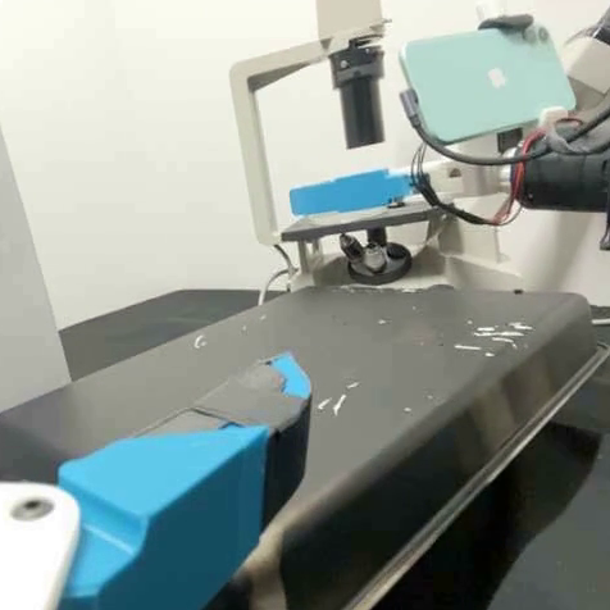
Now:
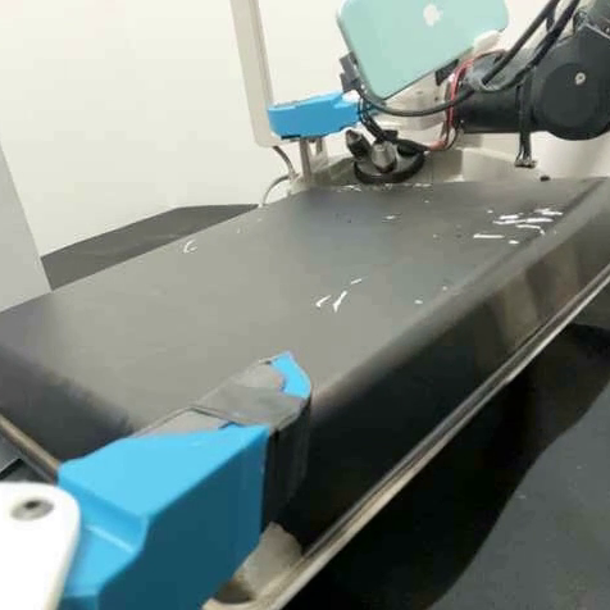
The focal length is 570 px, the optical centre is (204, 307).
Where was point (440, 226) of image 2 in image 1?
[426, 334]
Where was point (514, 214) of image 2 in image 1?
[490, 326]
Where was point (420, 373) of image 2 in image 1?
[411, 475]
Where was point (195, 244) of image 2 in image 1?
[204, 339]
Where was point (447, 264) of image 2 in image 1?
[432, 373]
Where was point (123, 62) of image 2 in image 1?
[133, 157]
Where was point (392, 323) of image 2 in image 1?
[385, 428]
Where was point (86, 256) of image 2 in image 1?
[91, 336]
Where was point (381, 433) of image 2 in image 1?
[377, 530]
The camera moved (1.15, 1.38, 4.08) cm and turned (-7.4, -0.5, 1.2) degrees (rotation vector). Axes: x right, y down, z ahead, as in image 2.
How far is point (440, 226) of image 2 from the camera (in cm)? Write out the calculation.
In image 1: (426, 334)
Lens distortion: small
With the camera's turn undone = (426, 334) rotated by (7.4, 0.5, -1.2) degrees = (432, 255)
Parallax in y = 255 - 226 = 29 px
Pixels from centre = 255 - 307 = -52 px
Depth = (focal length * move down - pixels from centre * move ahead) / parallax = (570 * 1.38 - (-52) * 4.08) / 29 = (786.6 - (-212.16)) / 29 = 998.76 / 29 = 34.4 cm
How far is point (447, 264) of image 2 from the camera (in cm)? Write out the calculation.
In image 1: (432, 373)
Lens distortion: small
With the camera's turn undone = (432, 373) rotated by (7.4, 0.5, -1.2) degrees = (437, 294)
Parallax in y = 294 - 264 = 30 px
Pixels from centre = 294 - 307 = -13 px
Depth = (focal length * move down - pixels from centre * move ahead) / parallax = (570 * 1.38 - (-13) * 4.08) / 30 = (786.6 - (-53.04)) / 30 = 839.64 / 30 = 28.0 cm
